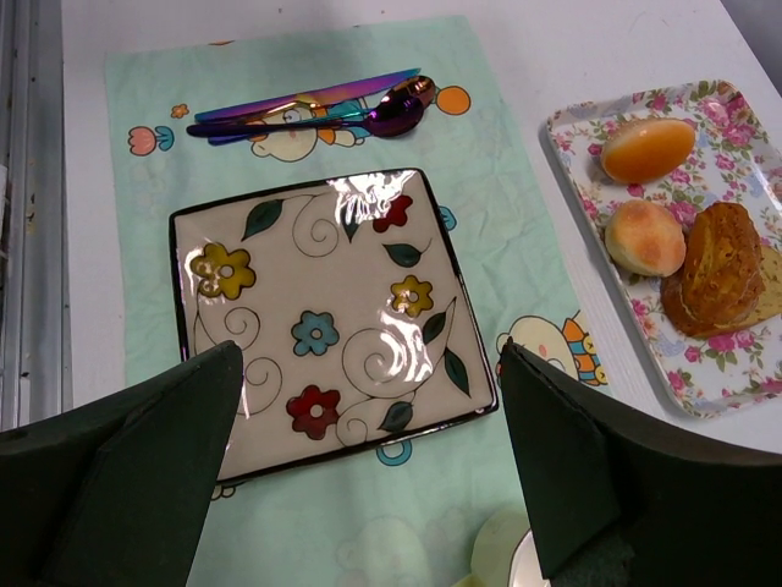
**Question:** Need the left-right offset of the floral tray @ column 330, row 278 wrt the fingertips. Use cm.
**Answer:** 4 to the left

**Question:** Is the fingertip distance to the sesame bun @ column 644, row 239 shorter than 23 cm?
**Answer:** Nope.

**Question:** What's the camera depth reading for the floral tray @ column 330, row 278? Use cm. Leave out the unit.
**Answer:** 38

